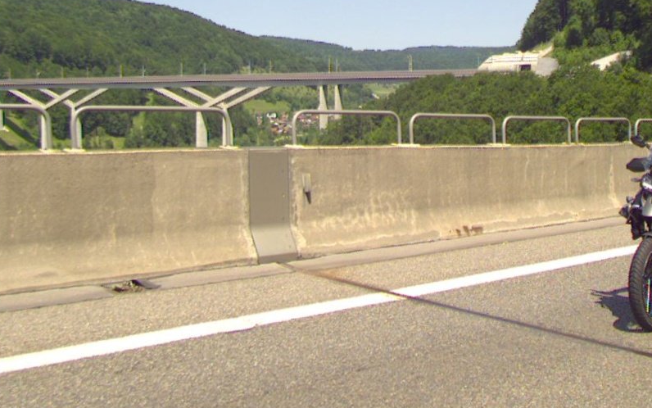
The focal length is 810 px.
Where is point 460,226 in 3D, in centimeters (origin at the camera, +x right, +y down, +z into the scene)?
(174, 28, 1050)

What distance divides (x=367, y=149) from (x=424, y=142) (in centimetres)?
98

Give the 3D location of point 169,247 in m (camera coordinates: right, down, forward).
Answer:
(-1.50, 0.40, 8.02)

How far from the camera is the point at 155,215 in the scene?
26.2 feet

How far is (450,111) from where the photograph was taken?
10686 millimetres

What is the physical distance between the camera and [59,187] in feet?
24.3

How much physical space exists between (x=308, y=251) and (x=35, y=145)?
9.97 ft

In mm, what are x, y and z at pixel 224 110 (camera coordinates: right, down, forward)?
(-1058, -953, 8530)

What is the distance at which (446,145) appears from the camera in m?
10.5

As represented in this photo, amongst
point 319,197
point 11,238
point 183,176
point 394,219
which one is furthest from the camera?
point 394,219

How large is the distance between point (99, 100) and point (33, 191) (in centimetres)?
102

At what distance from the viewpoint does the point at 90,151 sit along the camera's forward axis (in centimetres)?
757

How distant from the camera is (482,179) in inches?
433

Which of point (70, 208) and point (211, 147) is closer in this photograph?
point (70, 208)

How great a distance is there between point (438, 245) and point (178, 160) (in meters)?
3.29

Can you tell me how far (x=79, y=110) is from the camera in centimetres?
756

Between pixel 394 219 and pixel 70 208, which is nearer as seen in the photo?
pixel 70 208

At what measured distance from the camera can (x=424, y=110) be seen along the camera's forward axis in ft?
34.0

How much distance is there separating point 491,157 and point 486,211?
2.39ft

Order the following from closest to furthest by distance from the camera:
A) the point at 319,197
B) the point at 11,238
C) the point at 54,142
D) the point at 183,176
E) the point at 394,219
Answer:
the point at 11,238 → the point at 54,142 → the point at 183,176 → the point at 319,197 → the point at 394,219

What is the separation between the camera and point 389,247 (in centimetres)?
928

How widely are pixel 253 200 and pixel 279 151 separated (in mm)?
611

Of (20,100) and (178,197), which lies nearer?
(20,100)
